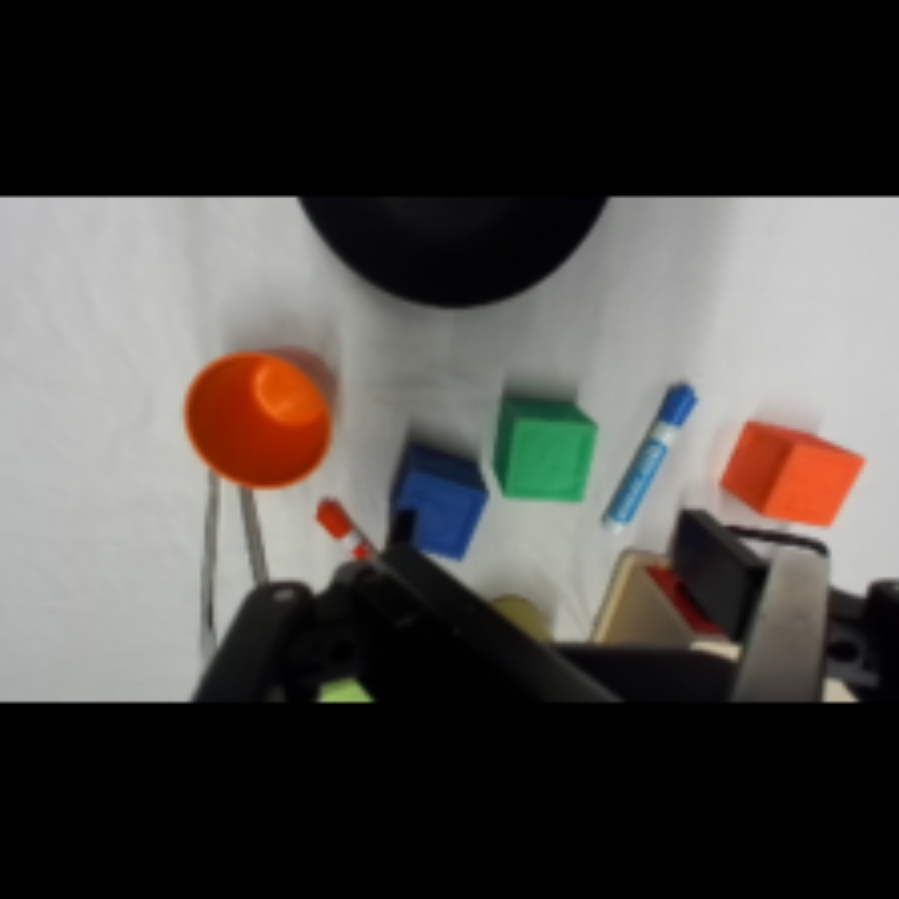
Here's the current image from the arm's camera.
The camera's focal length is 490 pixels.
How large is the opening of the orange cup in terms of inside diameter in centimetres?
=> 7
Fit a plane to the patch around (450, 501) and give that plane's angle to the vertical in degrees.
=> 88
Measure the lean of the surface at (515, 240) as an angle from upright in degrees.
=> 33
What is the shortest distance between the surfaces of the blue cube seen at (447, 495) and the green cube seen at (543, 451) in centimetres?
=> 1
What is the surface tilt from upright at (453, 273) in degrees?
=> 30
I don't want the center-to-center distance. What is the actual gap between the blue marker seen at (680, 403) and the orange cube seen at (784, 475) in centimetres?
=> 5
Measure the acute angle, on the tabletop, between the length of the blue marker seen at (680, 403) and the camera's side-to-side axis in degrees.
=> 69
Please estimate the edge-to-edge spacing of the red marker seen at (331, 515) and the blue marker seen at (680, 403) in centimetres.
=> 18
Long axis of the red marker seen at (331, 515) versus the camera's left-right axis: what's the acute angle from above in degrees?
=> 55
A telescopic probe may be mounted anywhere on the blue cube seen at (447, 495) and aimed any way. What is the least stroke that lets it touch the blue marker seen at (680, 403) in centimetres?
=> 11
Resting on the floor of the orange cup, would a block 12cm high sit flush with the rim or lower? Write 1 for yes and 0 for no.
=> 0
